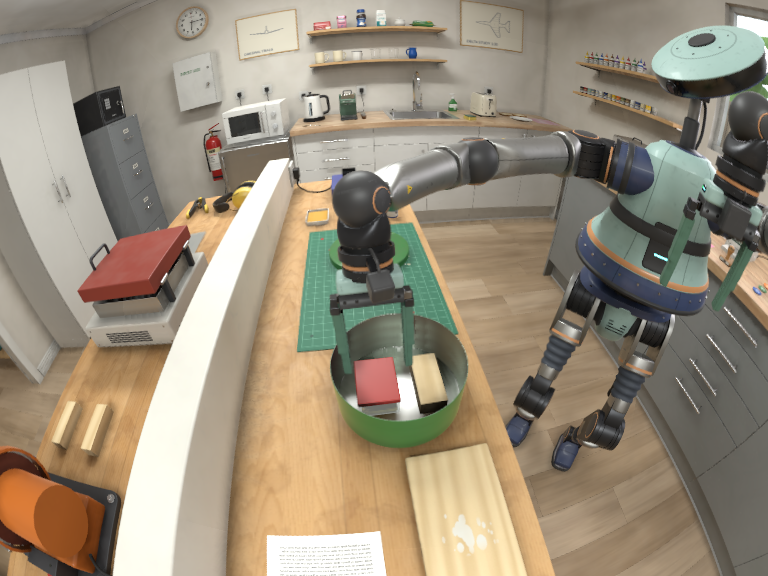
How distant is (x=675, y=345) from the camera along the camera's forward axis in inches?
40.73

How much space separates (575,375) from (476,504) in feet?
4.83

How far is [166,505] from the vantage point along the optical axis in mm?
241

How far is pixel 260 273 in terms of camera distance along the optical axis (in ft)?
2.30

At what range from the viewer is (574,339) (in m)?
0.86

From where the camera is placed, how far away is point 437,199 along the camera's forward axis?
8.632ft

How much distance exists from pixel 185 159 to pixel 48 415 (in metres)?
2.48

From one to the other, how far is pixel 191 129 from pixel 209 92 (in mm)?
455

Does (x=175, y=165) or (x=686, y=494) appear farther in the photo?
(x=175, y=165)

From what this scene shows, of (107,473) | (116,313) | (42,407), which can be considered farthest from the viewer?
(42,407)

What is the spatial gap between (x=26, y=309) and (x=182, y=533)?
260.2cm

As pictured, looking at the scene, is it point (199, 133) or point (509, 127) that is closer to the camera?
point (509, 127)

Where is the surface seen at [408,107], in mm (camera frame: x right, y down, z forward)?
(218, -1604, 2650)

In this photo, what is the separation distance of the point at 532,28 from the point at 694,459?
3427mm

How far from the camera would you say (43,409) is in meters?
1.25

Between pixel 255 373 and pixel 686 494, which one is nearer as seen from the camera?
pixel 255 373

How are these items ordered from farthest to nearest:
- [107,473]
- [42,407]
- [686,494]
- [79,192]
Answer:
[79,192], [42,407], [686,494], [107,473]

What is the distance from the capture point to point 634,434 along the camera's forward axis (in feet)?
3.87

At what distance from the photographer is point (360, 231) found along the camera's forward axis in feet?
1.20

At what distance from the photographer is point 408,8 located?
2076 millimetres

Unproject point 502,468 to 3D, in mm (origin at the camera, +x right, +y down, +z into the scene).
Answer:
(166, 253, 398)

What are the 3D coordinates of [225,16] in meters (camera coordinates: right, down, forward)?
(-1.320, -2.261, 1.887)

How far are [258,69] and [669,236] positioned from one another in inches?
117.02
